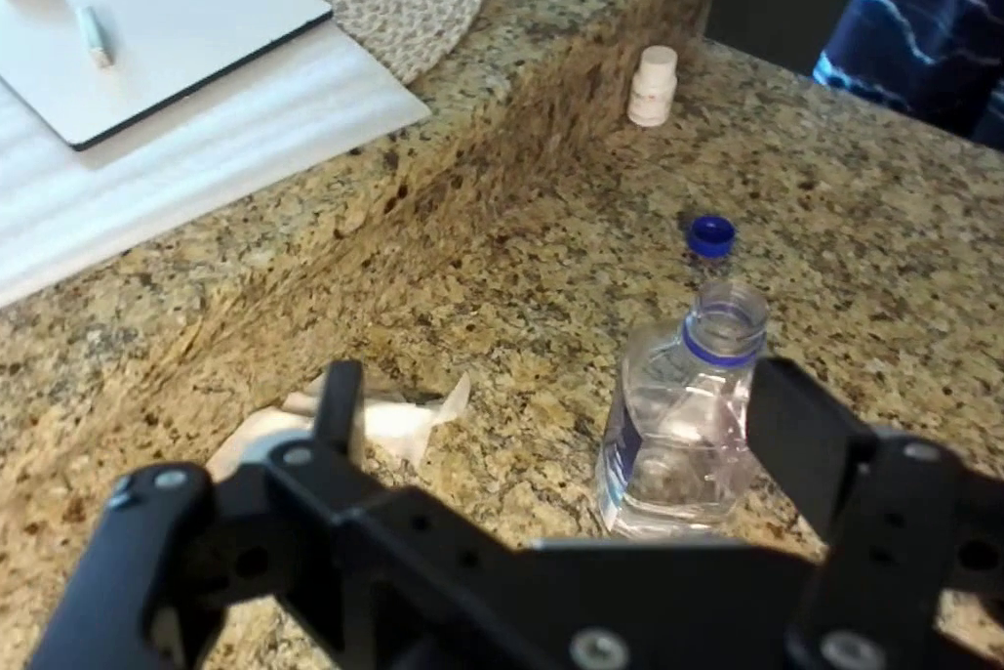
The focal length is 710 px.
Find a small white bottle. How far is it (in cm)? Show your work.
Location: (653, 89)
Endpoints: (642, 127), (664, 46)
Size in pixels = sqrt((664 - 642)^2 + (127 - 46)^2) = 84 px
Actual size ≈ 6.4 cm
Depth = focal length * actual size / size in pixels = 710 * 6.4 / 84 = 54.1 cm
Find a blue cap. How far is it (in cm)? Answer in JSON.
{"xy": [712, 237], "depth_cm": 50.9}
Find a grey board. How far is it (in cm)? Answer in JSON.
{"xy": [161, 35], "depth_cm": 48.8}
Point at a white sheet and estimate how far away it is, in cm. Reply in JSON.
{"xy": [91, 210], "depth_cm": 38.7}
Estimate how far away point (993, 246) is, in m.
0.499
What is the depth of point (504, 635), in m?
0.071
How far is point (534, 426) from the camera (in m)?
0.443
